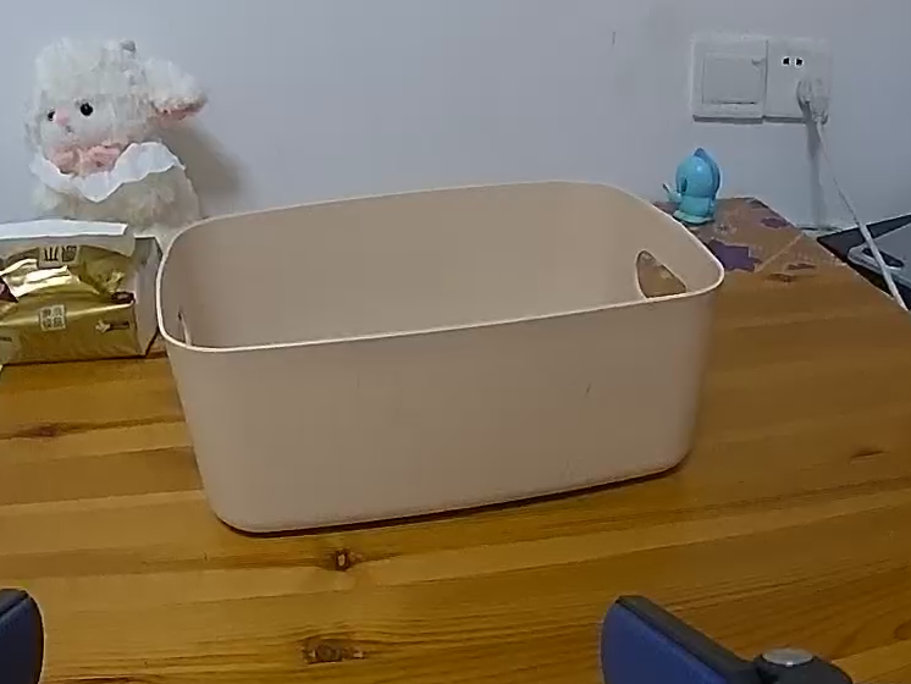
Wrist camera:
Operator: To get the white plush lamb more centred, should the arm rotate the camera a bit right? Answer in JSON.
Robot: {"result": "no"}
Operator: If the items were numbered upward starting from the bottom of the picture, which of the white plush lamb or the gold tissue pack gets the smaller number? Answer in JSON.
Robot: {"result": "the gold tissue pack"}
